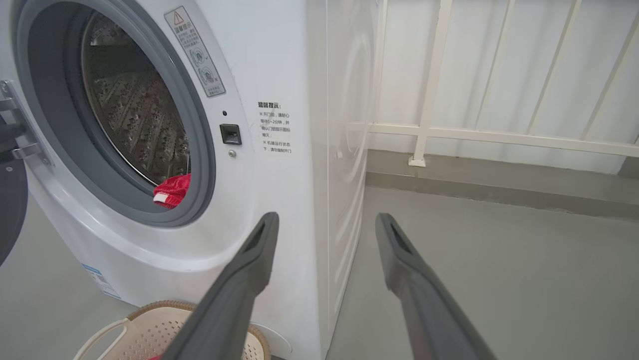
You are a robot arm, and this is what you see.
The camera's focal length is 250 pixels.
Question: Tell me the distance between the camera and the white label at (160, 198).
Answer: The depth is 0.407 m.

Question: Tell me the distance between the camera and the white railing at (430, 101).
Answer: The depth is 1.038 m.

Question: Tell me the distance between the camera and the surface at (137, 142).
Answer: The depth is 0.620 m.

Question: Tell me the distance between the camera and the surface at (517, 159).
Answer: The depth is 1.173 m.

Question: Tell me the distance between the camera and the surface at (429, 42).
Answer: The depth is 1.038 m.

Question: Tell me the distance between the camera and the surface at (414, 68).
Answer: The depth is 1.106 m.

